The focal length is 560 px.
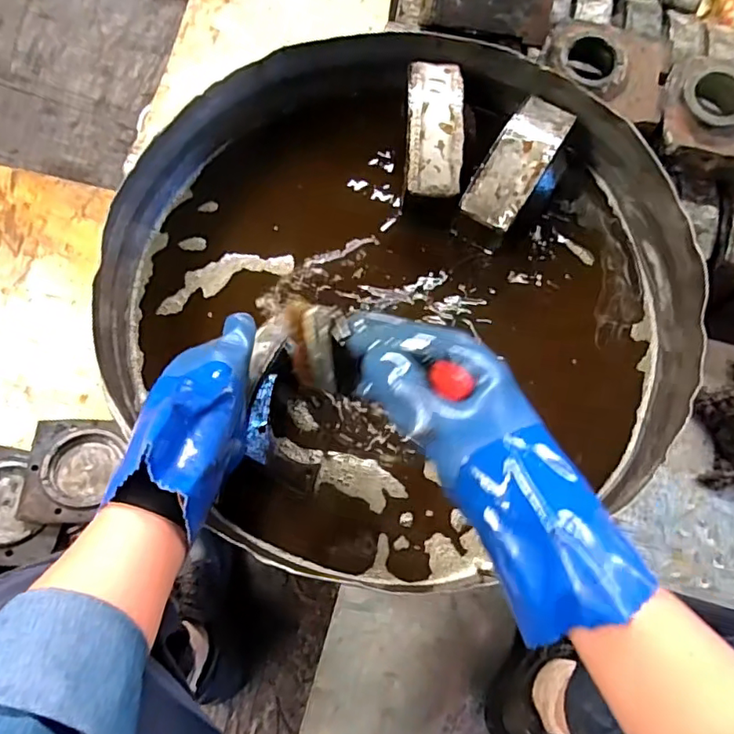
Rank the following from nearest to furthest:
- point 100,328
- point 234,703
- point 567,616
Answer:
1. point 567,616
2. point 100,328
3. point 234,703

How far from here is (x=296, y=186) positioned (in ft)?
2.04

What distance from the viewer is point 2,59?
1029mm

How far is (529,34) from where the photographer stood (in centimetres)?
77.2

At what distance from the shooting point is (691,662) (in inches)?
10.82

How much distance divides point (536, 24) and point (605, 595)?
76.4 cm

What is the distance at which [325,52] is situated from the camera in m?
0.60

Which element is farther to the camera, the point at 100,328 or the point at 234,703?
the point at 234,703

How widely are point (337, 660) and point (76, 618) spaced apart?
0.51m

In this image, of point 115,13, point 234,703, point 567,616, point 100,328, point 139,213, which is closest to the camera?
point 567,616

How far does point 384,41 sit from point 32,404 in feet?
2.38

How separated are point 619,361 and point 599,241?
14.0cm

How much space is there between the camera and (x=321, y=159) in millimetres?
634

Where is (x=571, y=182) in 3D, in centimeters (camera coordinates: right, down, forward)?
(24.1, -21.8, 65.1)

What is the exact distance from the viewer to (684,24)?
2.973 feet

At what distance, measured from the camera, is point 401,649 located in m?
0.74

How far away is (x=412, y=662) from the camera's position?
2.428 ft

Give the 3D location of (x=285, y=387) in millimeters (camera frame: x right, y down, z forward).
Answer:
(-81, 20, 555)

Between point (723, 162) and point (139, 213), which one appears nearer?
point (139, 213)

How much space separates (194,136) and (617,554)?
546 mm

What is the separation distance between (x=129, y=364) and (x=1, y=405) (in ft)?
1.44

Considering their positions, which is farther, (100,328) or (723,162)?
(723,162)

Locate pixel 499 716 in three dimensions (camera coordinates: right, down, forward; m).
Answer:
(0.161, 0.423, 0.674)
